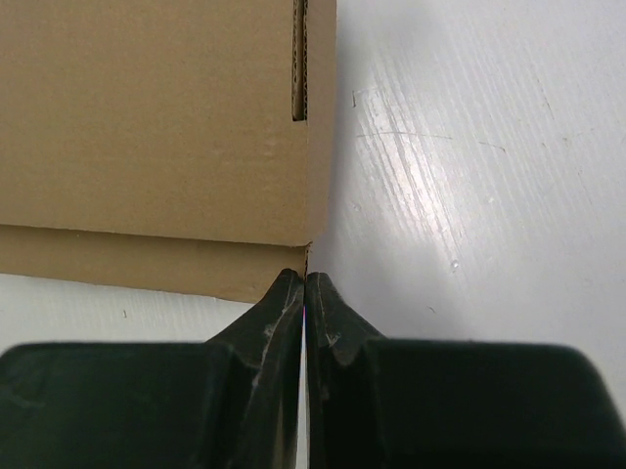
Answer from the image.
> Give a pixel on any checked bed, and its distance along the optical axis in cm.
I'd need a view that shows the checked bed, and this one doesn't.
